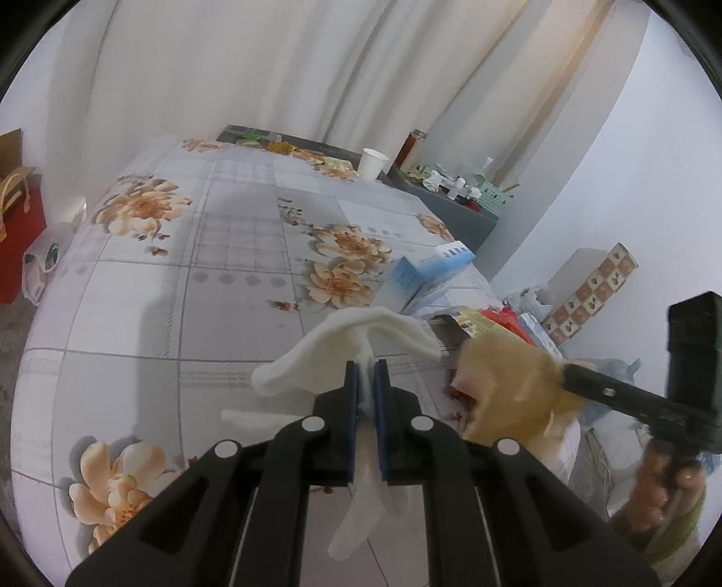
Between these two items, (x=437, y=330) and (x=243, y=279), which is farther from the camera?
(x=437, y=330)

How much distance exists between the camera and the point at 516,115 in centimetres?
102.0

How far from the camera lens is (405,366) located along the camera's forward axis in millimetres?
246

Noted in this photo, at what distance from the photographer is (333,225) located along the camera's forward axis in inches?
14.56

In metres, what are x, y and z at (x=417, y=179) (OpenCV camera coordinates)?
(0.224, -0.490, 1.011)

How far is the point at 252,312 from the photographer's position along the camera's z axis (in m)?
0.219

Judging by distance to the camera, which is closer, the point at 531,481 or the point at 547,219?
the point at 531,481

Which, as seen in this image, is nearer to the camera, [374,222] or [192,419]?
[192,419]

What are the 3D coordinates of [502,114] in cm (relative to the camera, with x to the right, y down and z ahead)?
(70.4, -93.6, 101.6)

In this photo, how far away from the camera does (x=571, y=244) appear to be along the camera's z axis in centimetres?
131.9

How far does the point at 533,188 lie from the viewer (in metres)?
1.128

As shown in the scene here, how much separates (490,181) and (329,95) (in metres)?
0.797

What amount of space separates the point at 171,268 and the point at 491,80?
4.668 feet

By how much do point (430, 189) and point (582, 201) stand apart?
896 millimetres

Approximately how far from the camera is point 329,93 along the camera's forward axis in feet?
2.520

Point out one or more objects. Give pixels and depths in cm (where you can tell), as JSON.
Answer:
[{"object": "counter", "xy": [216, 253], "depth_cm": 24.6}, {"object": "white tissue", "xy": [361, 334]}]

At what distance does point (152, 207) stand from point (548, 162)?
154.2cm

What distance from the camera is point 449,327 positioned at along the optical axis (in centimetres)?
30.8
